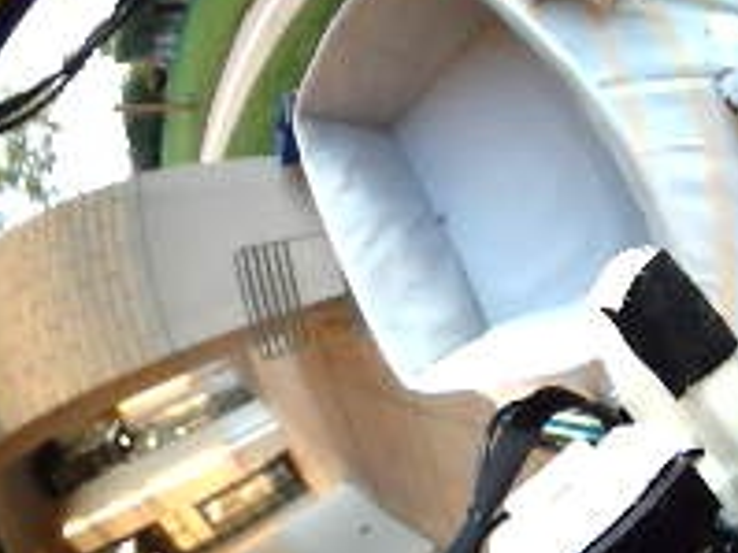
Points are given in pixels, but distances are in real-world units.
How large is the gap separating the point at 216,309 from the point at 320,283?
0.52 metres

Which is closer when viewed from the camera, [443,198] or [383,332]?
[383,332]

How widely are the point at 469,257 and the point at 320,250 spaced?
48.30 inches

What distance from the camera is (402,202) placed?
33.5 centimetres

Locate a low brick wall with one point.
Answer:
(50, 295)

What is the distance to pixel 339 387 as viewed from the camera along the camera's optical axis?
8.897 feet

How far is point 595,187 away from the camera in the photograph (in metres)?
0.20

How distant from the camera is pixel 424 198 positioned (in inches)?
14.11

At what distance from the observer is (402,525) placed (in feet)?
8.52

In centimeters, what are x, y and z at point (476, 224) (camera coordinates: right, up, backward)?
(12.3, 6.4, -31.5)

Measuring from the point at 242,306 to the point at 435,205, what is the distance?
1.13 metres

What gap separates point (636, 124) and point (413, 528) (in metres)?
3.79

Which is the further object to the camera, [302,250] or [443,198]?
[302,250]

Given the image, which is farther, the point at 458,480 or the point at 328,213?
the point at 458,480

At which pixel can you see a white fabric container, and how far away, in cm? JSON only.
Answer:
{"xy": [402, 72], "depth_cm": 30.1}

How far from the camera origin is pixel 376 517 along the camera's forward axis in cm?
283.5

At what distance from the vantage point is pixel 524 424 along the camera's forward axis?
16.0 centimetres

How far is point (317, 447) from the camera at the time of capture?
162.12 inches

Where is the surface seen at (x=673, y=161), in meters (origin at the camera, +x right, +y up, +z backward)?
(0.243, 0.115, -0.141)
